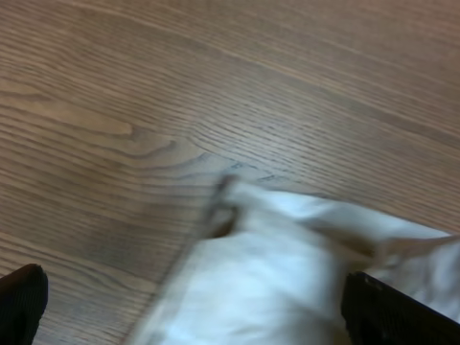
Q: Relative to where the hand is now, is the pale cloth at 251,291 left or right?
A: Right
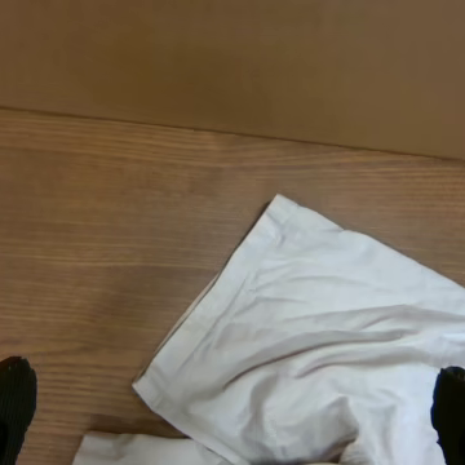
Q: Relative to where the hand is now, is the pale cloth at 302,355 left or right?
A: Right
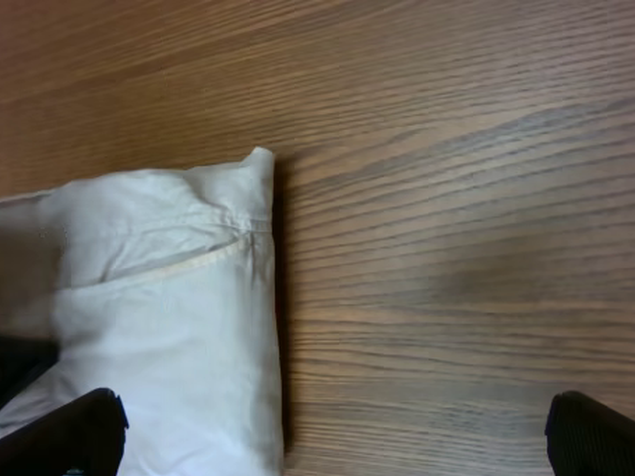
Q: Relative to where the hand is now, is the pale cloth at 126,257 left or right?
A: Left
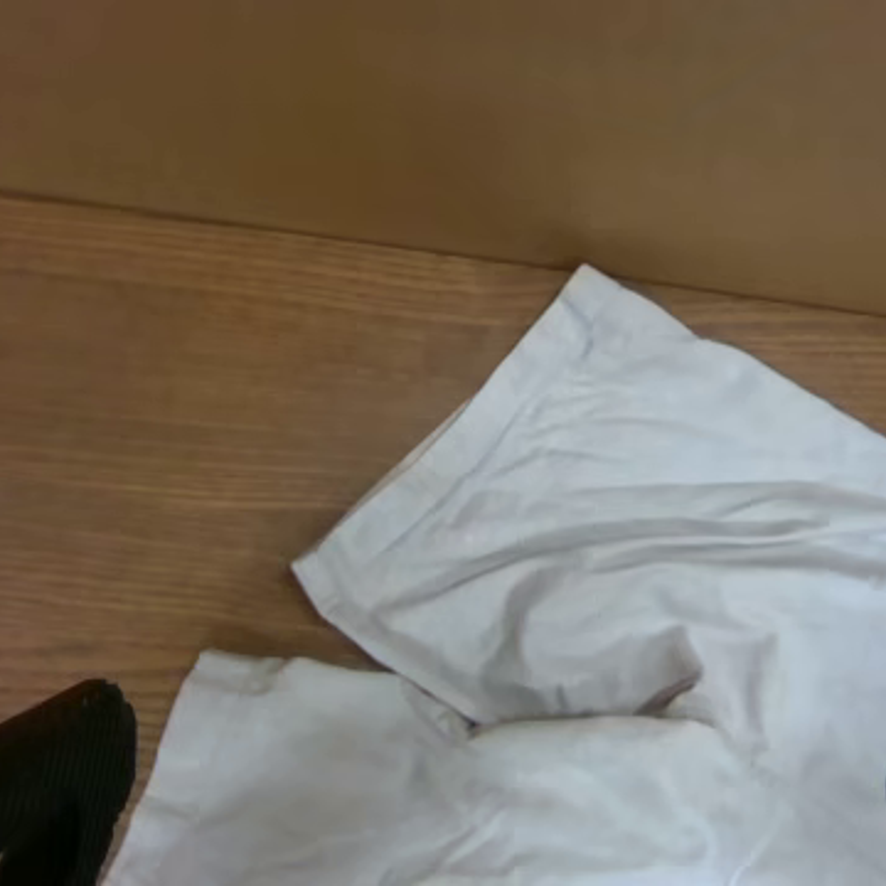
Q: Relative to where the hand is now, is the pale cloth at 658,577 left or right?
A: Right
